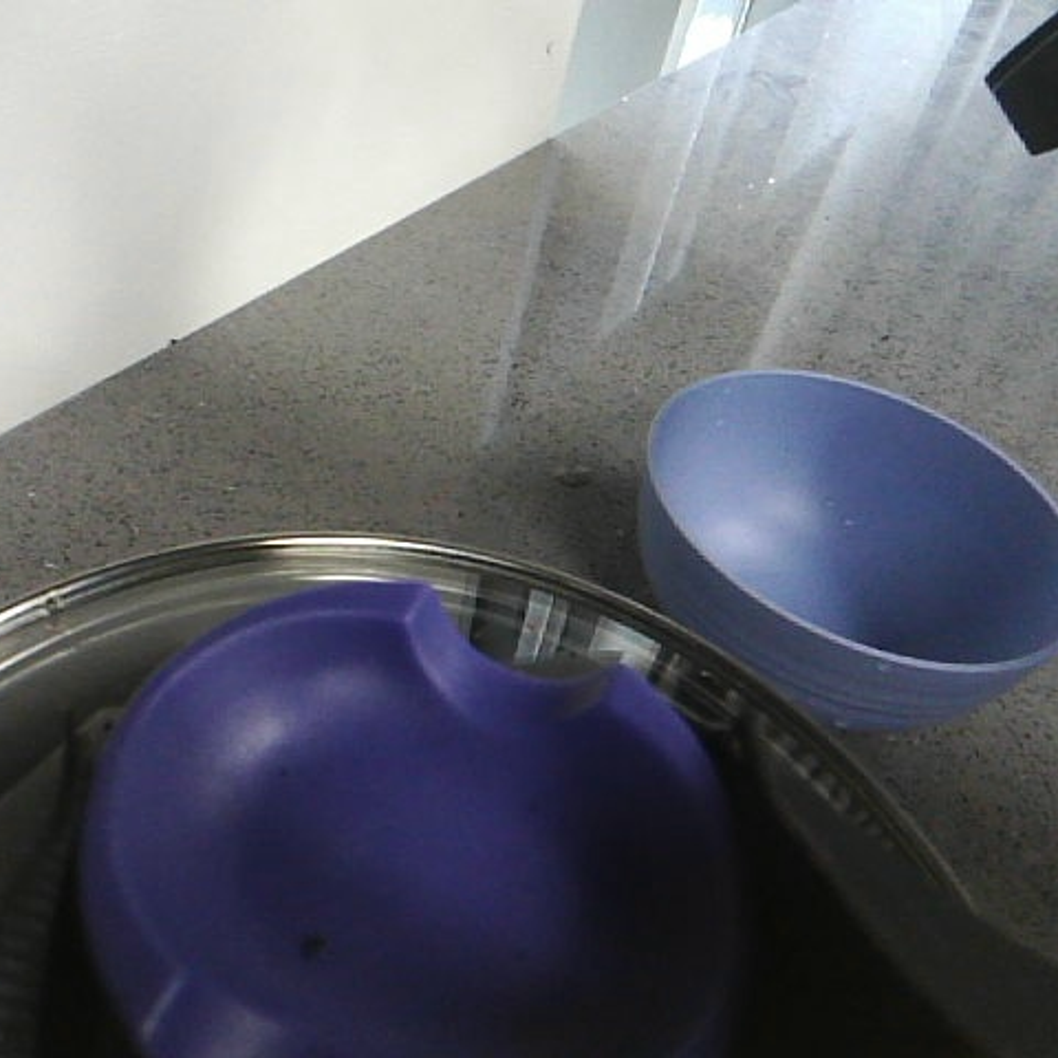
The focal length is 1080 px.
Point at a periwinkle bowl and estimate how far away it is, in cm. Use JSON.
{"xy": [371, 843], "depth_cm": 9.3}
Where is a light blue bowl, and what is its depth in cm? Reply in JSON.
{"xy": [832, 530], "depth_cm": 41.7}
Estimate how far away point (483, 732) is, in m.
0.099
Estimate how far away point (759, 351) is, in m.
0.568
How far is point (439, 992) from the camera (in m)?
0.086
